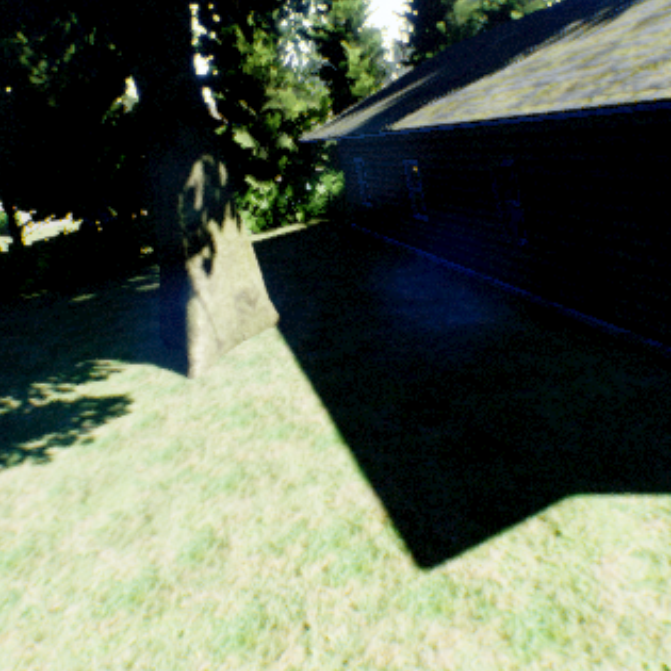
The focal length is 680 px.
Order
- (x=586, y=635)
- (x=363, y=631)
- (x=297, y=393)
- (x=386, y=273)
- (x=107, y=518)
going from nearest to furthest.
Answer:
(x=586, y=635)
(x=363, y=631)
(x=107, y=518)
(x=297, y=393)
(x=386, y=273)

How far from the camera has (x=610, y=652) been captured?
17.3ft

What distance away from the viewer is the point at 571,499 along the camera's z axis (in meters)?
7.03

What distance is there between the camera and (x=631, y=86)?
701 centimetres

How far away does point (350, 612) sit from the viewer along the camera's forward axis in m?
6.13

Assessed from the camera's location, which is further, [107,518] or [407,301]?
[407,301]

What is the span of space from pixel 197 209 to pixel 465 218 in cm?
578

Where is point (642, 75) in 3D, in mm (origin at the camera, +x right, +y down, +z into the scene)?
(3268, -2801, 7137)

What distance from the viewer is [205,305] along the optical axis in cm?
1312

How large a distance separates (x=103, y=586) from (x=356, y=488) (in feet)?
9.14

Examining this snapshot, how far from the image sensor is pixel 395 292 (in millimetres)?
15413

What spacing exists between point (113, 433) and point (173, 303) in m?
3.82

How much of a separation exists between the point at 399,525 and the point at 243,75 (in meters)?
25.4

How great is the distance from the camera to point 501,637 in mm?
5584

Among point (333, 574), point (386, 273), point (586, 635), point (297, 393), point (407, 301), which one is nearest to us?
point (586, 635)

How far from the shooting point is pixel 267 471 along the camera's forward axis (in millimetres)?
8687

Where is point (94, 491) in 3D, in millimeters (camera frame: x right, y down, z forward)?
(-3141, 1952, 9070)

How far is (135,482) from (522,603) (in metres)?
5.19

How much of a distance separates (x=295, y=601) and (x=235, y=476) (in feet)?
8.49

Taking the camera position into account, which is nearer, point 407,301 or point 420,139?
point 407,301

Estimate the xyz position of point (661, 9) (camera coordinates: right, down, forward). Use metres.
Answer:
(4.72, -4.75, 9.56)

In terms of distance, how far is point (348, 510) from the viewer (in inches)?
298

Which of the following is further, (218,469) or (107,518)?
(218,469)
